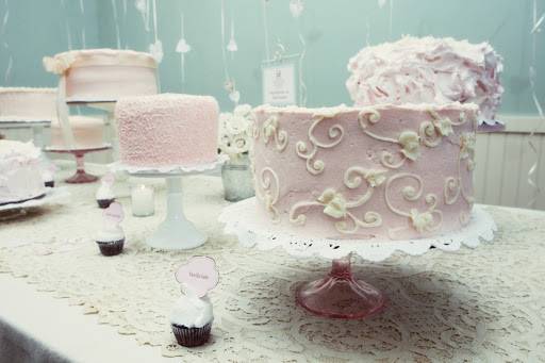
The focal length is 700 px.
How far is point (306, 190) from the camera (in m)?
0.772
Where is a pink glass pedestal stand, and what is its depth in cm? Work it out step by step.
Pixel: (341, 294)
Edge pixels: (297, 290), (385, 298)
Size in the image = sqrt((385 - 297)^2 + (298 - 290)^2) = 88 px
True size: about 10.9 cm
Depth = focal length * true size / size in the image = 700 * 10.9 / 88 = 86.7 cm
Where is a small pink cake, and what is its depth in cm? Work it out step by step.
Pixel: (365, 169)
Edge pixels: (254, 169), (472, 169)
Size in the image = 472 - 254 = 218 px
True size: about 23.4 cm
Depth = focal length * true size / size in the image = 700 * 23.4 / 218 = 75.1 cm
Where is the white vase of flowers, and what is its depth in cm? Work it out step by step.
Pixel: (236, 152)
Edge pixels: (236, 106), (237, 200)
Size in the image = sqrt((237 - 236)^2 + (200 - 106)^2) = 94 px
True size: about 18.0 cm
Depth = focal length * true size / size in the image = 700 * 18.0 / 94 = 134.0 cm
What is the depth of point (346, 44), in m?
1.659
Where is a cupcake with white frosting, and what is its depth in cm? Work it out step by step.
Pixel: (192, 318)
Edge pixels: (188, 286), (192, 346)
Size in the image = sqrt((192 - 188)^2 + (346 - 286)^2) = 60 px
True size: about 6.4 cm
Depth = focal length * true size / size in the image = 700 * 6.4 / 60 = 74.7 cm
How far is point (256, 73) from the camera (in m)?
1.882
